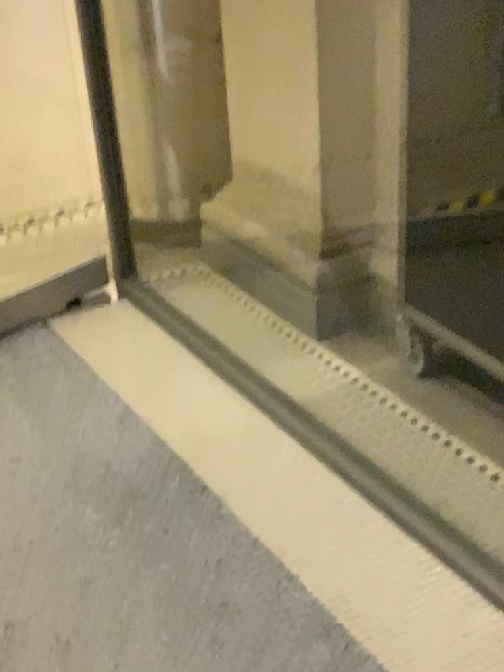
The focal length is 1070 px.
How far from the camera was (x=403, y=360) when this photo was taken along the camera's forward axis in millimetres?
2808

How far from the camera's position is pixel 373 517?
7.10ft

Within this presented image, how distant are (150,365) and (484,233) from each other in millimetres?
977

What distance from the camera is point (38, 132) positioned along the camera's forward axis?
4.87 meters

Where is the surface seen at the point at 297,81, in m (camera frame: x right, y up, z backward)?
(0.12, 0.68, -2.96)

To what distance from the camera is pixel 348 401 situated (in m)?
2.59

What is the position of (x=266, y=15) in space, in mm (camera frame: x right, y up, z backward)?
(42, 869, -3033)

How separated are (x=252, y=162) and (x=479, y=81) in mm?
1118

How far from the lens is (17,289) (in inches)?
126

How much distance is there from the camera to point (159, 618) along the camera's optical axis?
1936mm

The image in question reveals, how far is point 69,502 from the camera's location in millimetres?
2290

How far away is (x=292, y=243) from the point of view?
10.2ft

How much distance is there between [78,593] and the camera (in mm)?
2015

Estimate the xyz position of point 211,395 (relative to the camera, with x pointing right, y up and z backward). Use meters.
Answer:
(-0.10, -0.15, -2.65)
